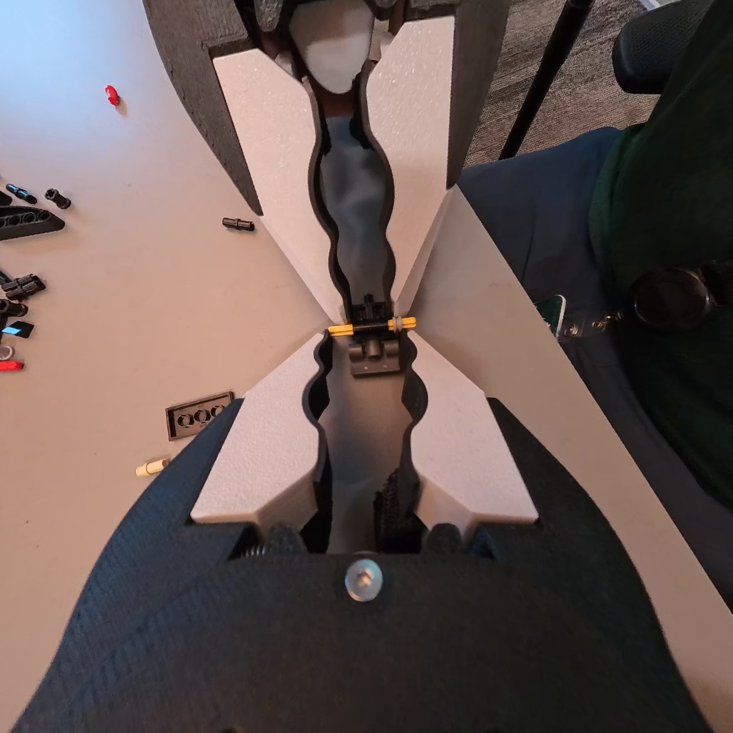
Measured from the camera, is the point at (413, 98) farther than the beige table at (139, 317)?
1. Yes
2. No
2
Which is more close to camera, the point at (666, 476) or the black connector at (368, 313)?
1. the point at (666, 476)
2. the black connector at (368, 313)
2
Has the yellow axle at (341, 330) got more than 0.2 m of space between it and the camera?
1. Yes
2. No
2
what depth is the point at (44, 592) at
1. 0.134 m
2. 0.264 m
1
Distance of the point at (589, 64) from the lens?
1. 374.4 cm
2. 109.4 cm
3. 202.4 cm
2
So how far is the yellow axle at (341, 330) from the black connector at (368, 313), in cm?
1.5 cm
